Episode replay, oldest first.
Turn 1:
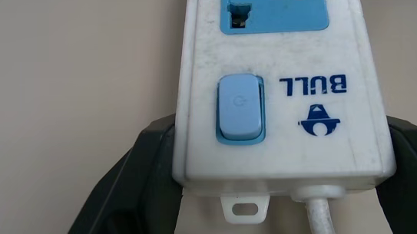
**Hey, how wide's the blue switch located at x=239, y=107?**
1.2 cm

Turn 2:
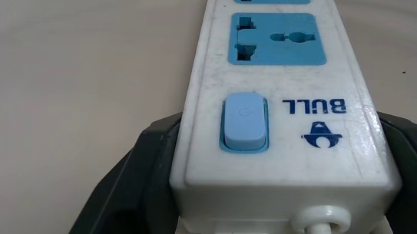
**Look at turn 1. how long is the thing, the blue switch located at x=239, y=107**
1.8 cm

